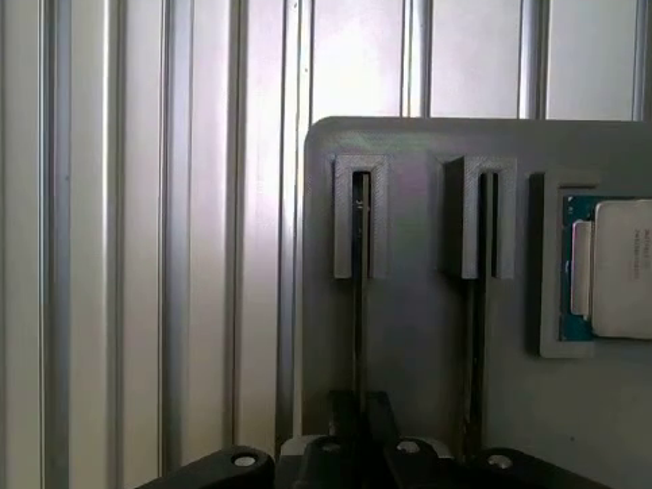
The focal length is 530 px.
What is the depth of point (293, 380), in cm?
17.7
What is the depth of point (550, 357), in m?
0.162
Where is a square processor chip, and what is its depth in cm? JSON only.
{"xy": [647, 258], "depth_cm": 15.7}
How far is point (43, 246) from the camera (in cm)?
17.5
